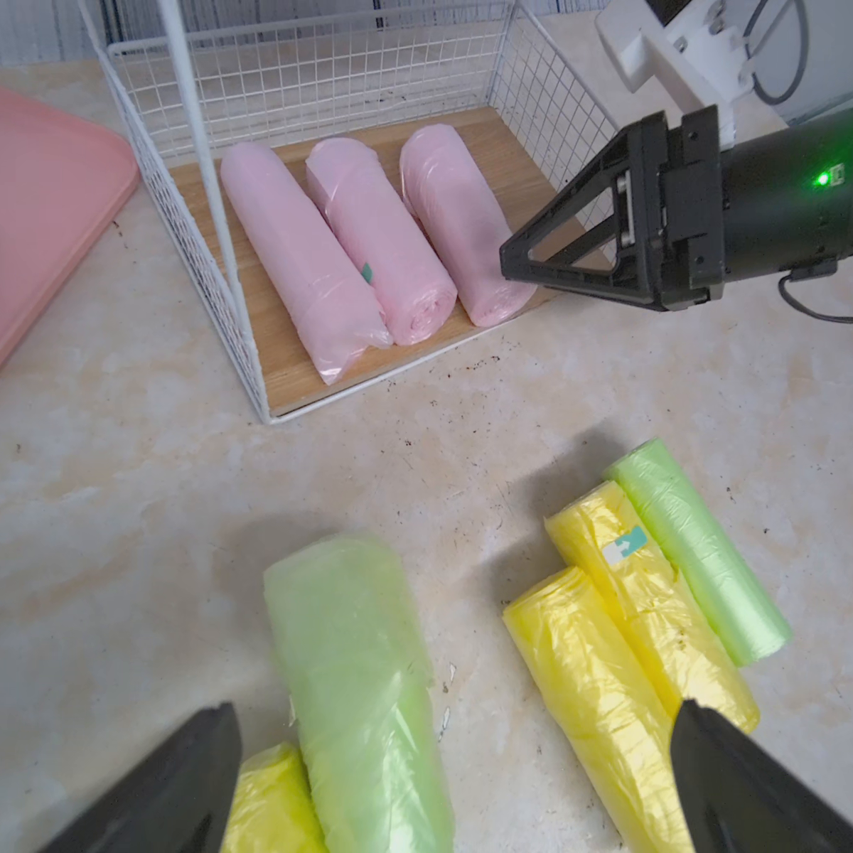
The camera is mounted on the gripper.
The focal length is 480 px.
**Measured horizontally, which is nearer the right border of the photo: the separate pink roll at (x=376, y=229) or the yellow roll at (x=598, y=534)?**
the yellow roll

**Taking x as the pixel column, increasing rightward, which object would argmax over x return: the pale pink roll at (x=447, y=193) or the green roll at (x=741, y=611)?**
the green roll

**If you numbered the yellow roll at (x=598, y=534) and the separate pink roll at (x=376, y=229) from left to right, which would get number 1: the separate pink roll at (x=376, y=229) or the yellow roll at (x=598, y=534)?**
the separate pink roll

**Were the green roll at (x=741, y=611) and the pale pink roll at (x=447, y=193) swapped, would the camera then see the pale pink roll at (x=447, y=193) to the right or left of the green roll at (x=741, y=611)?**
right

